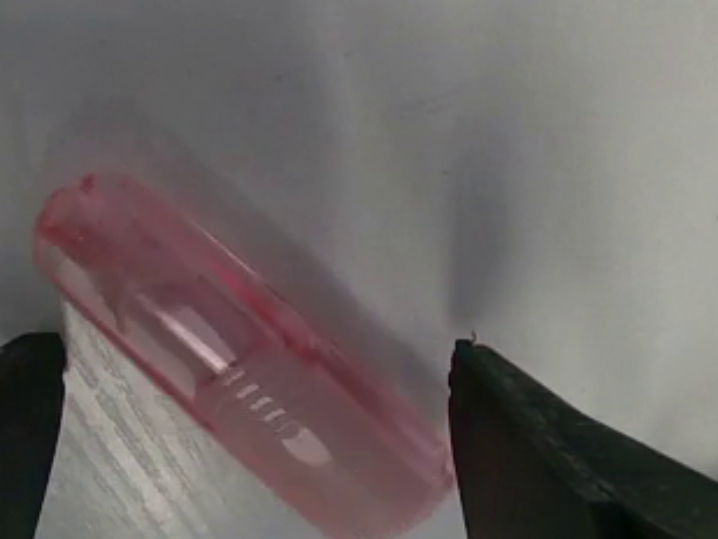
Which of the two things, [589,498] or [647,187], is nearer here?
[589,498]

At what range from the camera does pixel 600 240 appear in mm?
156

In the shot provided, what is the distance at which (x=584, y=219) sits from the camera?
0.154 metres

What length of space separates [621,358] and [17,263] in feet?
0.350

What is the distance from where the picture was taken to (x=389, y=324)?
0.156 meters

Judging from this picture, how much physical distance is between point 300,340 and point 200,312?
0.064ft

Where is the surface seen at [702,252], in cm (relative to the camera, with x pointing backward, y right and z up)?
(-16.2, 5.9, 0.3)

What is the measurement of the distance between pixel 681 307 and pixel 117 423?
10.1 cm

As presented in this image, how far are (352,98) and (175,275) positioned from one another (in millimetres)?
37

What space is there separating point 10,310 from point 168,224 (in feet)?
0.101

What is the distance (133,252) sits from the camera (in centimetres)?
13.1

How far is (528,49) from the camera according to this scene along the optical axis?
0.137 m

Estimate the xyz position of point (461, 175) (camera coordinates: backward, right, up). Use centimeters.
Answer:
(-14.5, 1.6, 1.5)

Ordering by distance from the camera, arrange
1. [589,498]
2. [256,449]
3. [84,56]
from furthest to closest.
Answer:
[256,449] > [84,56] > [589,498]

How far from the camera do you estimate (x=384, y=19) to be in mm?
131

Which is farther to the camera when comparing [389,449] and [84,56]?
[389,449]

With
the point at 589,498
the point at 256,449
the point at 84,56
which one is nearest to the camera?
the point at 589,498

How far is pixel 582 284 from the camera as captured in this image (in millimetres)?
160

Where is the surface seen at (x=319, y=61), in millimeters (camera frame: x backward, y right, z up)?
(-132, -6, 30)

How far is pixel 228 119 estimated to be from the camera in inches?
5.24

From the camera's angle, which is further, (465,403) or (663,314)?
(663,314)

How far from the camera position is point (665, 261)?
0.528ft

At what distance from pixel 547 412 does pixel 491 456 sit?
0.41 inches
